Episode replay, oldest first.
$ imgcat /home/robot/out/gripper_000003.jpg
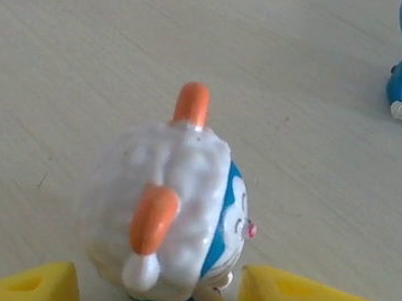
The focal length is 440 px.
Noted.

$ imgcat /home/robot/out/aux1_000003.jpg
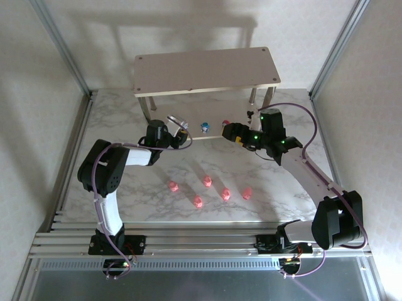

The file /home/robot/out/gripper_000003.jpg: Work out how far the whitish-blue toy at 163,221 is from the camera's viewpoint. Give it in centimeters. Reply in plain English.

The camera's distance to the whitish-blue toy at 163,221 comes out to 6.6 cm.

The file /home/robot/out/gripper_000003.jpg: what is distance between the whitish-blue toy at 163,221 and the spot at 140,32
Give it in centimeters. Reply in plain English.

Measured point to point, the whitish-blue toy at 163,221 and the spot at 140,32 are 9.6 cm apart.

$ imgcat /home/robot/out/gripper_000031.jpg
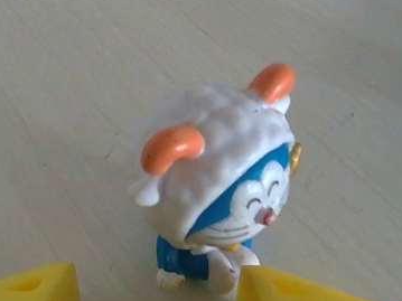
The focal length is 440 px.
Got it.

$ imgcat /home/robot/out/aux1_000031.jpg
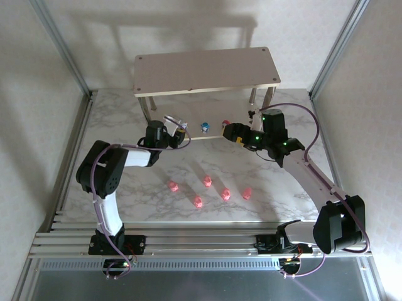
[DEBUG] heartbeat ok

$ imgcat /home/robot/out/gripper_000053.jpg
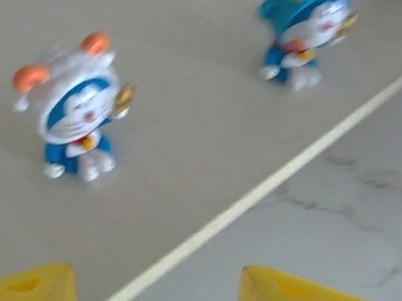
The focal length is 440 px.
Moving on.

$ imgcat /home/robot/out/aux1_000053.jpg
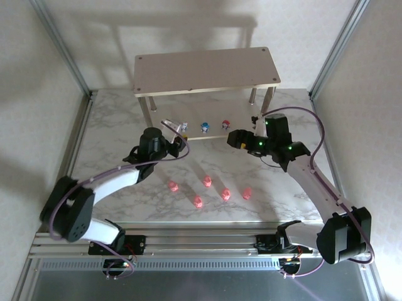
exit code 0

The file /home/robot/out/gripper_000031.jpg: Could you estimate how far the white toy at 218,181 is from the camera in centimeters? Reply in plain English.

The camera is separated from the white toy at 218,181 by 6.6 cm.

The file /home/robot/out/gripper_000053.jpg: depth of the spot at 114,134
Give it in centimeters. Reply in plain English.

The spot at 114,134 is at a depth of 16.3 cm.

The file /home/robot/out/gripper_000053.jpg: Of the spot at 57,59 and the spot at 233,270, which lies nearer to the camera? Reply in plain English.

Depth-wise, of the spot at 57,59 and the spot at 233,270, the nearer is the spot at 57,59.

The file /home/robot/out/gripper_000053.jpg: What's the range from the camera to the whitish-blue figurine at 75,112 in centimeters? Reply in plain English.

The camera is separated from the whitish-blue figurine at 75,112 by 12.5 cm.

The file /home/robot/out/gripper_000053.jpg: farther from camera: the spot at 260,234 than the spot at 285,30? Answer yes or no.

yes

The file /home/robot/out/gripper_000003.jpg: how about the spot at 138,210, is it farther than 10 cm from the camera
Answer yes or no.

no

